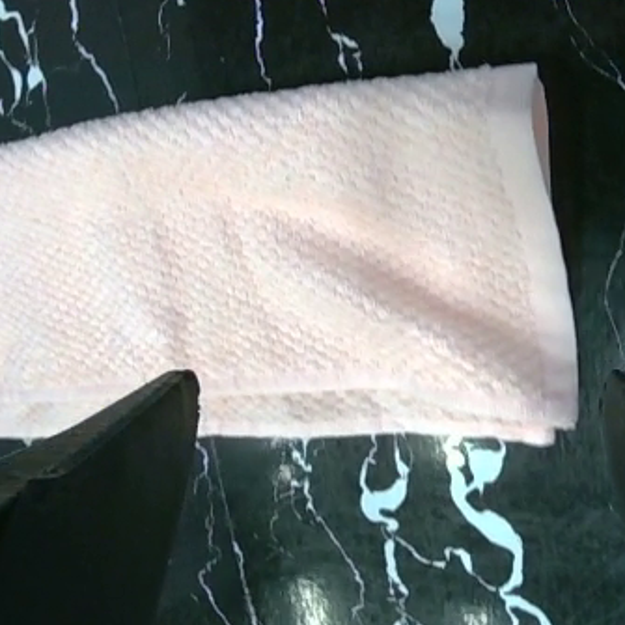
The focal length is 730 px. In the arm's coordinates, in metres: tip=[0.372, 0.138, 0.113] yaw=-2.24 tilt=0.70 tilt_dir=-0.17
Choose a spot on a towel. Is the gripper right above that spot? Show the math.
Towel: pixel (338, 249)
Going straight down, the gripper lands at: (507, 284)
Gap right in the picture ≈ -0.059 m
Gap up in the picture ≈ 0.008 m
Picture right, in the arm's axes = (cos(yaw), sin(yaw)) = (cos(-2.24), sin(-2.24)) = (-0.620, -0.784)
Picture up, in the arm's axes = (-sin(yaw), cos(yaw)) = (0.784, -0.620)
Move = gap right × picture right + gap up × picture up = -0.059 × (-0.620, -0.784) + 0.008 × (0.784, -0.620) = (0.043, 0.041) m
New position = tip + move = (0.372, 0.138) + (0.043, 0.041) = (0.415, 0.179) m
Distance to move = √(0.043² + 0.041²) = 0.059 m
Lined up (within 0.02 m)? 0.059 ≥ 0.02, so no
